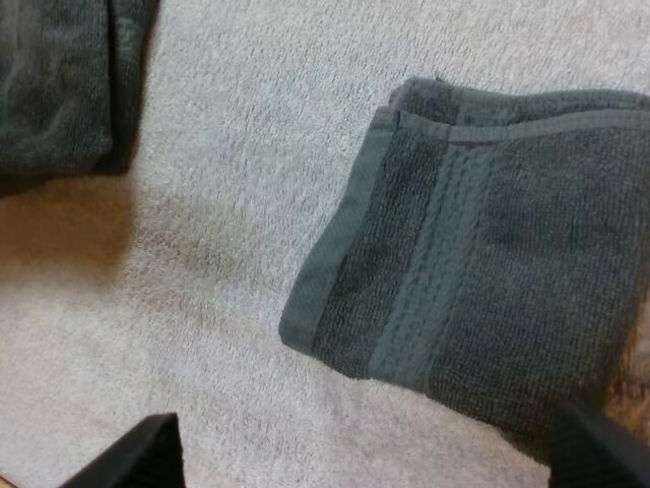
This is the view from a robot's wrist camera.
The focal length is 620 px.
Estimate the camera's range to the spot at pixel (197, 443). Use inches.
14 inches
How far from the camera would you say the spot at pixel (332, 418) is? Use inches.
13 inches
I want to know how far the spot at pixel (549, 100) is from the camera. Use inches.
12 inches
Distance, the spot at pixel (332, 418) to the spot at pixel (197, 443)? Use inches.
3 inches
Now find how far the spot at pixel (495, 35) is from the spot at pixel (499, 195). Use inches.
4 inches
